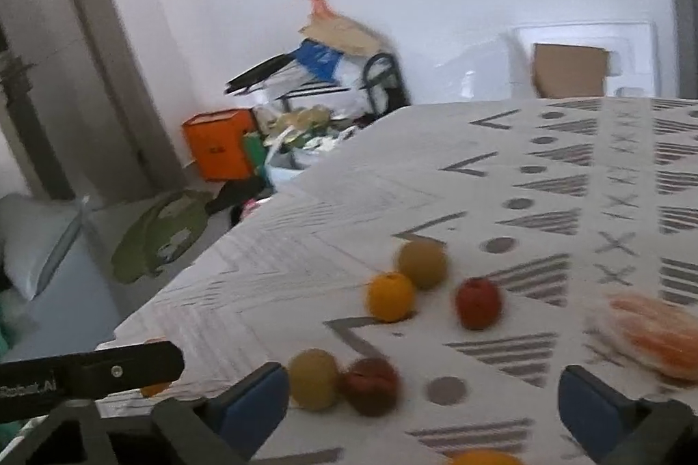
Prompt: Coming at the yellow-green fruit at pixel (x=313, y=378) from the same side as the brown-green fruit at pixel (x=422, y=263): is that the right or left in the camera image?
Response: right

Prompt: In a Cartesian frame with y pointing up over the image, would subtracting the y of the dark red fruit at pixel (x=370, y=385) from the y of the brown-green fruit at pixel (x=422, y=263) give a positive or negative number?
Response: positive

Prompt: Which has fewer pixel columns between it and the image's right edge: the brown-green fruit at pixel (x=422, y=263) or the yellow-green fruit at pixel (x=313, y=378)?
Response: the brown-green fruit

